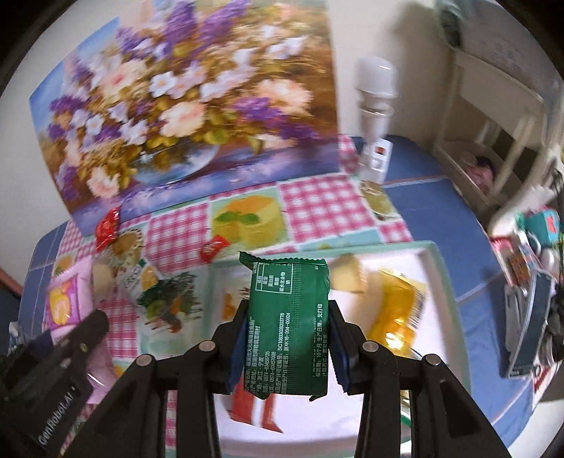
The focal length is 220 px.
Q: Need to know if the spot at pixel (193, 77) is further from the camera than the spot at pixel (181, 231). (Y/N)
A: N
Q: What depth does the camera see the spot at pixel (365, 153) at (cm)? Digits only.
A: 31.5
Q: Is it more than 50 centimeters from the camera to the spot at pixel (336, 236)? (Y/N)
A: N
Q: Any idea how far the spot at pixel (193, 77) is from the spot at pixel (105, 187) (cm)? Digits only.
A: 26.1
Q: How far off is the spot at pixel (385, 84) from whoever took this picture (cm)? Digits only.
A: 14.7
Q: Could you estimate how far the spot at pixel (363, 217) is from the camera (cm)? Digits only.
A: 30.8
